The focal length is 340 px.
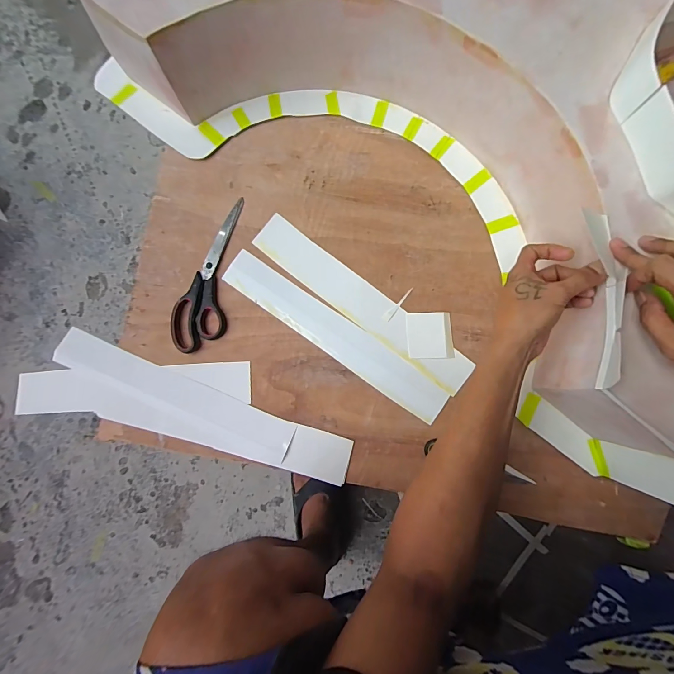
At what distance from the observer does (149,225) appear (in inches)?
20.47

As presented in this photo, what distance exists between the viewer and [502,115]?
1.389ft

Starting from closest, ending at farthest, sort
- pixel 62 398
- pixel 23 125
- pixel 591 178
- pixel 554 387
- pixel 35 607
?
pixel 591 178 < pixel 554 387 < pixel 62 398 < pixel 35 607 < pixel 23 125

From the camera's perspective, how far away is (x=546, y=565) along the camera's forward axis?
2.173 feet

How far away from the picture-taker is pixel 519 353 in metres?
0.339

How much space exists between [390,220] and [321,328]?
0.627 feet

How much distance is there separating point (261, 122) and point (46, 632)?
3.478ft

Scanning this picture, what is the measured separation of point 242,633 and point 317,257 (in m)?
0.412

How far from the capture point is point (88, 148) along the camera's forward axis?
2.622ft

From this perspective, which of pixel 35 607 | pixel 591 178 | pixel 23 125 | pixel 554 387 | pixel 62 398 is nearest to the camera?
pixel 591 178

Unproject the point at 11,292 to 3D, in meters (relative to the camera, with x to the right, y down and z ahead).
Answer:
(-0.737, -0.100, 0.769)

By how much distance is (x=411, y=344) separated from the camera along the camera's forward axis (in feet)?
1.569

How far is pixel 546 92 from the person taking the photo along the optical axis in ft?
1.210

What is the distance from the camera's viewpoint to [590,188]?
36.5cm

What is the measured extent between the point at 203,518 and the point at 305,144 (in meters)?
0.727

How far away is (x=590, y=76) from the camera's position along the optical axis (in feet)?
1.196

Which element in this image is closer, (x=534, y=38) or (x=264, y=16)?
(x=534, y=38)

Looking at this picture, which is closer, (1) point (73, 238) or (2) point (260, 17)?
(2) point (260, 17)

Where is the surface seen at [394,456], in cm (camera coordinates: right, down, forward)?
(7.8, 16.4, 46.5)

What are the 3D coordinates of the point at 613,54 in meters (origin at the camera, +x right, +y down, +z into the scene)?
(0.298, -0.303, 0.366)

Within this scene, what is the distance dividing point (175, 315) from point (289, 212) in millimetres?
223

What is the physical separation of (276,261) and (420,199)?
0.232 m

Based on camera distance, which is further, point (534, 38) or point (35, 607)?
point (35, 607)
